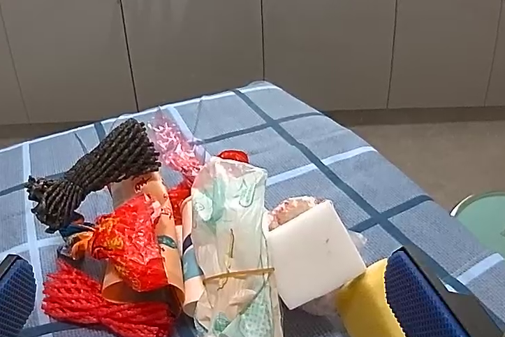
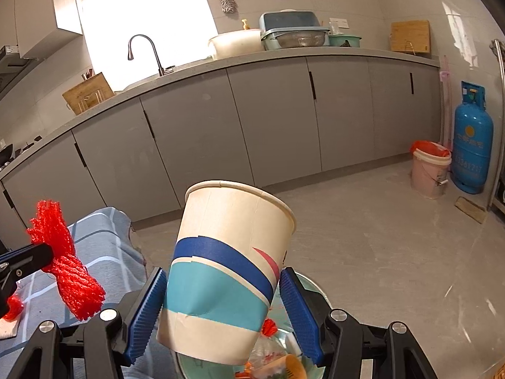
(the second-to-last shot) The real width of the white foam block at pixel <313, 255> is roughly 2.2 inches.
